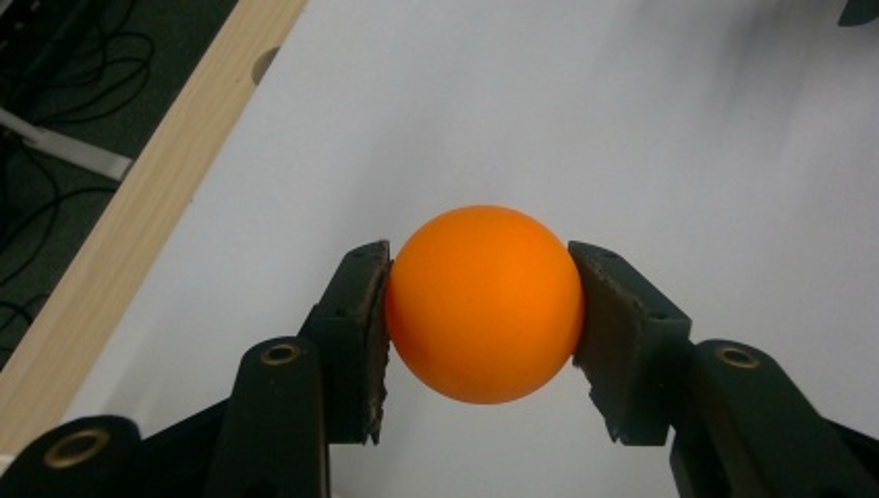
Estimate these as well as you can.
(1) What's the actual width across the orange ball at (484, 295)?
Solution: It's about 3.6 centimeters across.
